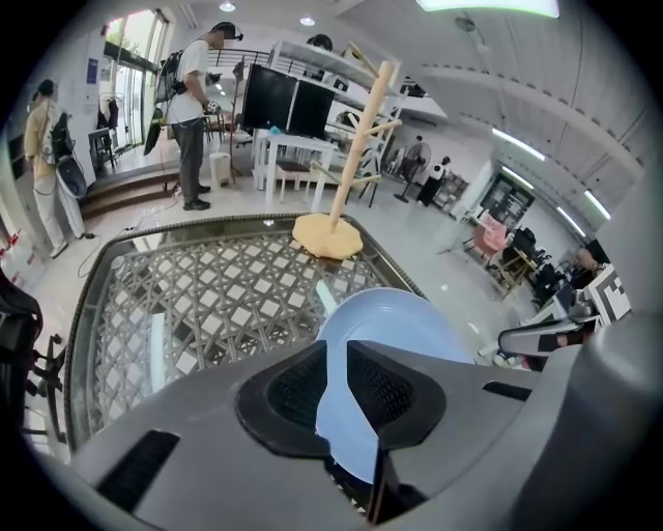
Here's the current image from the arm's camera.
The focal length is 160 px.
Operator: What's the z-distance of the blue plate from the camera?
Robot: Along the camera's viewing axis, the blue plate is 22.7 cm out.
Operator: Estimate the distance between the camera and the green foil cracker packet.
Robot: No green foil cracker packet in view, so I can't say.
